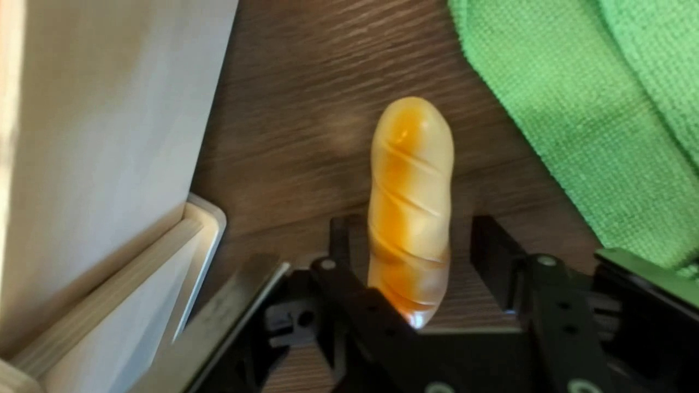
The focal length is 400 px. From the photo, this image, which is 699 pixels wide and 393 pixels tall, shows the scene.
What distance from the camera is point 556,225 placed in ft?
0.53

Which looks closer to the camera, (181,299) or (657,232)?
(657,232)

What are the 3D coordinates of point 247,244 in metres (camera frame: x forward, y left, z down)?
(0.199, 0.051, 0.023)

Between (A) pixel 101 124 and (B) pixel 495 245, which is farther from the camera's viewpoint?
(B) pixel 495 245

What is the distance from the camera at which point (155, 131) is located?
0.13 m

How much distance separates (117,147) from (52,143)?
2.4 cm

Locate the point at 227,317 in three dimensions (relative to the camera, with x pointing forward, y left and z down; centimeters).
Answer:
(9.7, 2.9, 2.9)

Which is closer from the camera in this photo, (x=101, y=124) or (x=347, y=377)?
(x=347, y=377)

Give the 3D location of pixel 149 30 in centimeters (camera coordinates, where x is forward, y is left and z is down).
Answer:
(11.0, 5.5, -4.6)

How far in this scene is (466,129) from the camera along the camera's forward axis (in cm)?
15.5

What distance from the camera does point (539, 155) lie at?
0.494ft

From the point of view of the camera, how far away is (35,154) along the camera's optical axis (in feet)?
0.29

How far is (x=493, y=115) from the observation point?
151mm

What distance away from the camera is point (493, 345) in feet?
0.30

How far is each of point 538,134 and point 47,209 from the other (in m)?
0.15

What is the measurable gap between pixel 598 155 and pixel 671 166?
25 mm

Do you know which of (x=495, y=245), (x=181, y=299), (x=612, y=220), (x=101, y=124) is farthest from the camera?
(x=181, y=299)

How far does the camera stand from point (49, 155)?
9.3cm

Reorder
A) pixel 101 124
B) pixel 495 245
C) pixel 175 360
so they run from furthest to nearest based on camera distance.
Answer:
1. pixel 495 245
2. pixel 101 124
3. pixel 175 360

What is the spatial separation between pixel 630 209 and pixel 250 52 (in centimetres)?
15.9

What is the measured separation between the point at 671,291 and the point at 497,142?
74 mm

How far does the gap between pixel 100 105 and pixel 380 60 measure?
94 mm

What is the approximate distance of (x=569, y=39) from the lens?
134 millimetres
